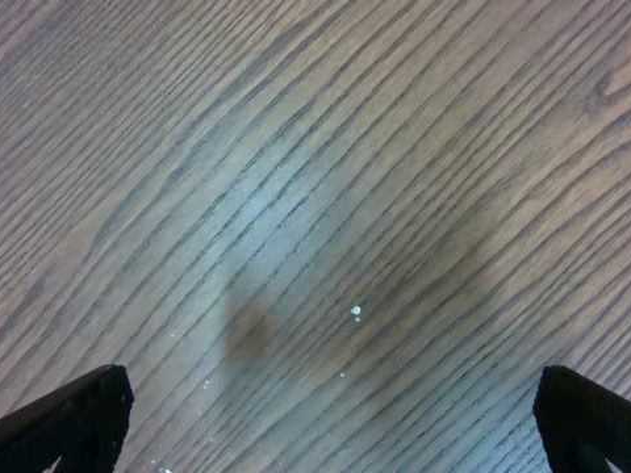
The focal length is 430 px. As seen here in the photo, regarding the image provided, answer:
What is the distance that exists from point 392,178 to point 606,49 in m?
0.116

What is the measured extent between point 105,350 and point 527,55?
0.778 feet

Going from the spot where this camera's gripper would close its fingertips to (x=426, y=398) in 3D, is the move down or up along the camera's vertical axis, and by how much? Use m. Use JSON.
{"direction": "down", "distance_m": 0.039}

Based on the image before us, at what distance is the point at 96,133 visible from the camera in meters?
0.200

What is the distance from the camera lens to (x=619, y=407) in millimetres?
70

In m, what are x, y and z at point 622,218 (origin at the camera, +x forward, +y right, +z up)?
(0.189, 0.140, 0.008)

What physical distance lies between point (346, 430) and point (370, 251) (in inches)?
3.21

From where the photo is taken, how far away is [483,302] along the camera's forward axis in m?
0.191

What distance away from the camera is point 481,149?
0.193 m

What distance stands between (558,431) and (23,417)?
0.322 ft

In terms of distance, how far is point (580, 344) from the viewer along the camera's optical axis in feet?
0.619

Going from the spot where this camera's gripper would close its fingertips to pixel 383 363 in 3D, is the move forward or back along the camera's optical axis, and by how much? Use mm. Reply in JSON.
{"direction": "forward", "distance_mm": 97}

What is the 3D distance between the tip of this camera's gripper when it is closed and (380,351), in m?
0.103

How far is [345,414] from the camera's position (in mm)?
192

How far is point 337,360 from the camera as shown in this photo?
7.60 inches

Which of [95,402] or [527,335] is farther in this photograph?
[527,335]

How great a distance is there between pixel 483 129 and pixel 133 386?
7.84 inches

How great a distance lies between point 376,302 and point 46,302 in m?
0.152

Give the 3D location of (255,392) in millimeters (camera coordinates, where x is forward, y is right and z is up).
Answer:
(194, -27, -71)

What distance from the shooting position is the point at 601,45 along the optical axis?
0.192 meters

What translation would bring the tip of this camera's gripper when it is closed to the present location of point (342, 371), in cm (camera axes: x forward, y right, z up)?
(9.8, 1.0, -2.6)

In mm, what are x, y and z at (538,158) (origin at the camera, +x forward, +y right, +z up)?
(191, 102, 36)

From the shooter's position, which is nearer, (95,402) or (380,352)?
(95,402)

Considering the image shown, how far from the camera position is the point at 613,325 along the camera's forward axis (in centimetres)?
18.8
